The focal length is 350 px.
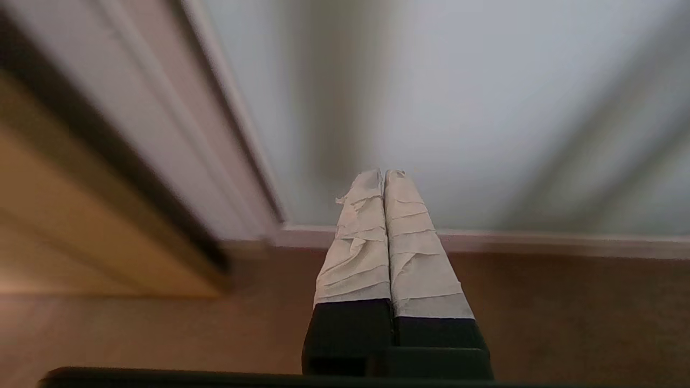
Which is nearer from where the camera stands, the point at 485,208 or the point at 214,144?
the point at 214,144

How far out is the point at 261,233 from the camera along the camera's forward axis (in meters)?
0.700

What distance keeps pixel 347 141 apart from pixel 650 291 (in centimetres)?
69.5

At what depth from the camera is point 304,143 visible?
1.620 feet

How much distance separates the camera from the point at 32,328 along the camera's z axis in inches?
27.59

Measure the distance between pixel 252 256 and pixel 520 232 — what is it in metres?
0.557

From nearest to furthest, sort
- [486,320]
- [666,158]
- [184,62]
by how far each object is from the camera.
[184,62]
[666,158]
[486,320]

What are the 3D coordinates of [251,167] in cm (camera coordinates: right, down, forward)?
(-14.3, -4.8, 52.2)

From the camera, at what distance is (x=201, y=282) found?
60.9cm

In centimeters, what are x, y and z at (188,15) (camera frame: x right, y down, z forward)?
(-15.2, -17.7, 33.2)

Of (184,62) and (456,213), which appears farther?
(456,213)

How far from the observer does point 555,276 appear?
0.724 metres

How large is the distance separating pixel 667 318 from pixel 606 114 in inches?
19.83

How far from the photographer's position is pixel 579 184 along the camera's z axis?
0.563 m

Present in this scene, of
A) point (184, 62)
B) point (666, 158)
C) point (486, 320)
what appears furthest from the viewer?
point (486, 320)

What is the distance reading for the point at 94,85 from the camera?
371mm

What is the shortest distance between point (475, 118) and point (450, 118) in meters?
0.031

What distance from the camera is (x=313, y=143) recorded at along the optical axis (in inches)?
19.43

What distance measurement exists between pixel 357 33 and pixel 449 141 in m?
0.209

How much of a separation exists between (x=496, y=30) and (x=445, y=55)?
5.2cm

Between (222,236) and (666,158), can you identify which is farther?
(222,236)

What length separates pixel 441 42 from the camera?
354mm

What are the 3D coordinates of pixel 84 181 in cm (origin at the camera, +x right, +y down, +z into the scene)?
(-26.9, -1.9, 35.4)
